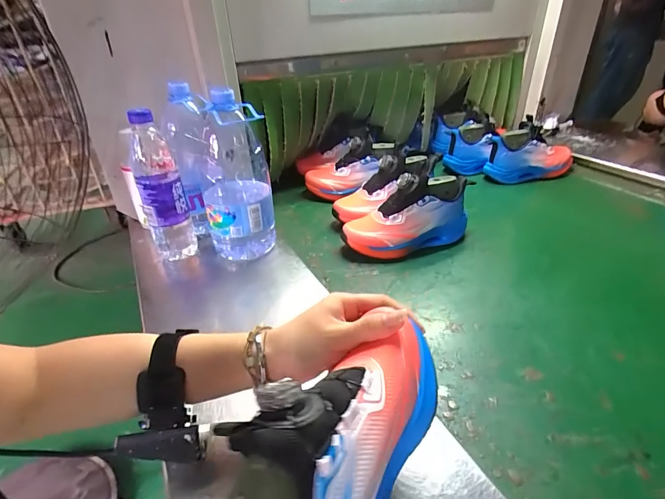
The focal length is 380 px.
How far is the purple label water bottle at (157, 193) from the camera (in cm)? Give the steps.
Endpoints: (137, 108), (180, 259)
Physical size ~ 23.7 cm
Apparent size = sqrt((180 - 137)**2 + (259 - 108)**2) = 157 px
Depth = focal length * physical size / apparent size = 380 * 23.7 / 157 = 57.4 cm
